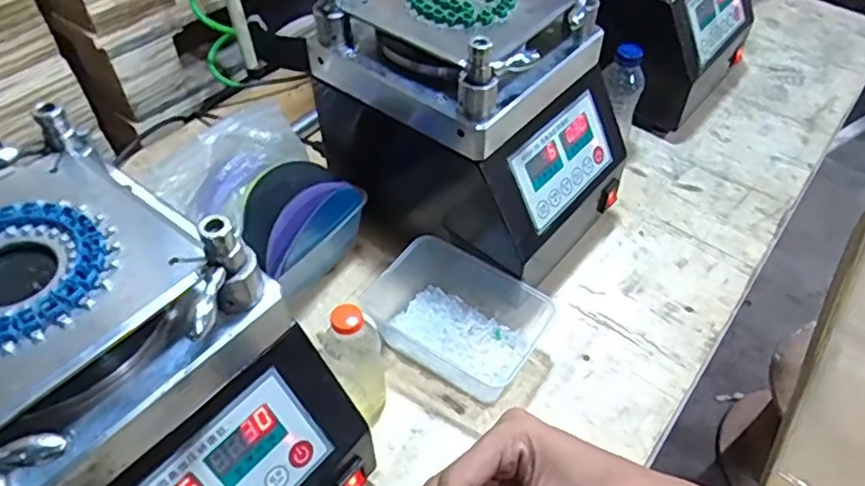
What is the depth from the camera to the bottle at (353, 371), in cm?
58.6
